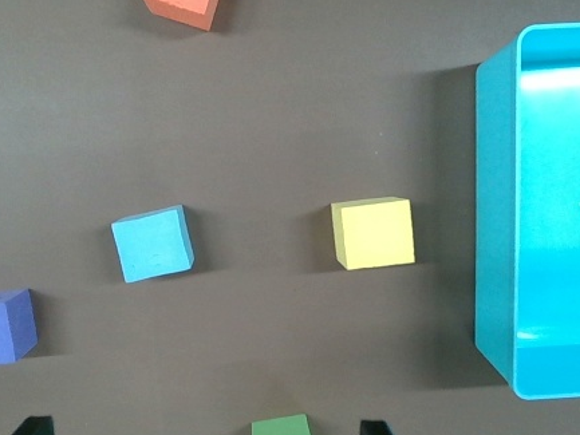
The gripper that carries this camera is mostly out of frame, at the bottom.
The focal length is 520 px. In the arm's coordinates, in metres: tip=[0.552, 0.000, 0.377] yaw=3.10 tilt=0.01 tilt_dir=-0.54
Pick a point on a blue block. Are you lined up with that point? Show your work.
Blue block: pixel (154, 246)
Going straight down, the gripper lands at: (235, 259)
Gap right in the picture ≈ -0.074 m
Gap up in the picture ≈ 0.022 m
Picture right, in the arm's axes = (cos(yaw), sin(yaw)) = (cos(3.10), sin(3.10)) = (-0.999, 0.042)
Picture up, in the arm's axes = (-sin(yaw), cos(yaw)) = (-0.042, -0.999)
Move = gap right × picture right + gap up × picture up = -0.074 × (-0.999, 0.042) + 0.022 × (-0.042, -0.999) = (0.073, -0.025) m
Goal = tip + move = (0.552, 0.000) + (0.073, -0.025) = (0.625, -0.025) m
Distance to move = √(0.073² + (-0.025)²) = 0.077 m
Lined up (within 0.02 m)? 0.077 ≥ 0.02, so no
